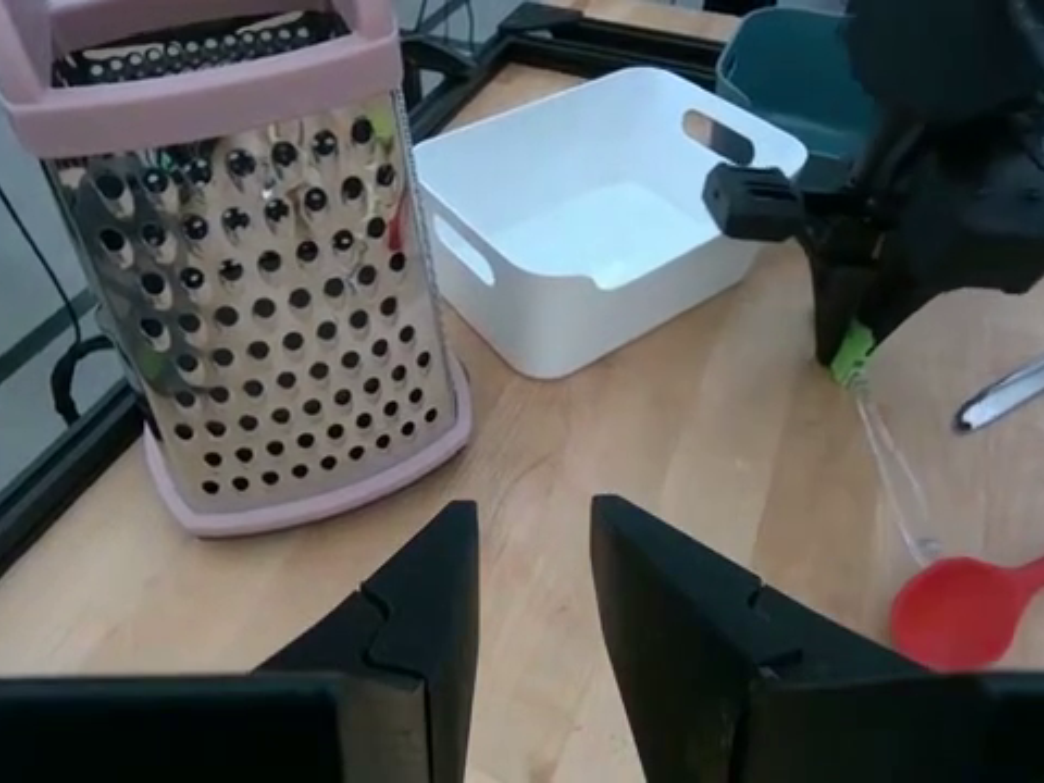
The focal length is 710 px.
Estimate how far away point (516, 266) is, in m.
0.324
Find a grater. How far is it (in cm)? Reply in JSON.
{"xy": [212, 129], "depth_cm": 19.3}
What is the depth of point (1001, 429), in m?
0.358
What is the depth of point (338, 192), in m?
0.222
